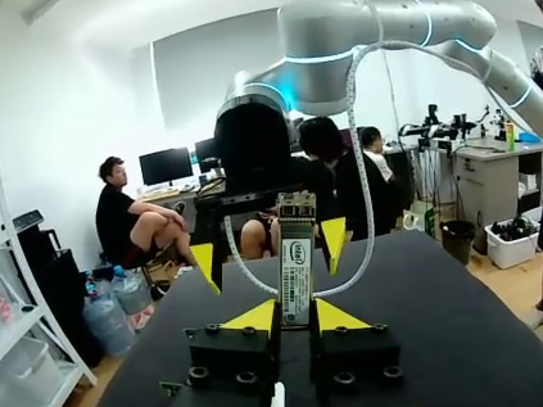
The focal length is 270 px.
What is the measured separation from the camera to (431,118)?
1.958 metres

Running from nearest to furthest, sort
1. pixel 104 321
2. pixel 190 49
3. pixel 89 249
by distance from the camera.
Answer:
1. pixel 104 321
2. pixel 89 249
3. pixel 190 49

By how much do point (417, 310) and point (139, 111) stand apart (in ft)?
11.346

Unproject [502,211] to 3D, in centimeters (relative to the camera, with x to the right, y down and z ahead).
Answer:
(165.2, 6.4, 142.0)

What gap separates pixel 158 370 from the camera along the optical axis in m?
0.367

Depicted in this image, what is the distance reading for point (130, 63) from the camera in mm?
2817

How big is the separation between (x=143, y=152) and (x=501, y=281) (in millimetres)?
3727

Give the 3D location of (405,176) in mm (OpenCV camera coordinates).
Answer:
(1293, -262, 2395)

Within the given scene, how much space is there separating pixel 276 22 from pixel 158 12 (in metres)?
1.320

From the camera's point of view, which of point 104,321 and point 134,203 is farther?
point 134,203

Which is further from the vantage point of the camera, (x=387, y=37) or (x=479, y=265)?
(x=479, y=265)

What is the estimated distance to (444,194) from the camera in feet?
7.151

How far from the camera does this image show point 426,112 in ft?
8.176

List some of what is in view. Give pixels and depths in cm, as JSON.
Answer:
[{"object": "module", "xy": [294, 266], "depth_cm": 11.2}]

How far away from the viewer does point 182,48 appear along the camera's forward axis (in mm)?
2695

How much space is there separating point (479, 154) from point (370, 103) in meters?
1.436

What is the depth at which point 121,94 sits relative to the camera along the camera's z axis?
267.1 cm

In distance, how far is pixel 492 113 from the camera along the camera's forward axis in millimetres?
2040
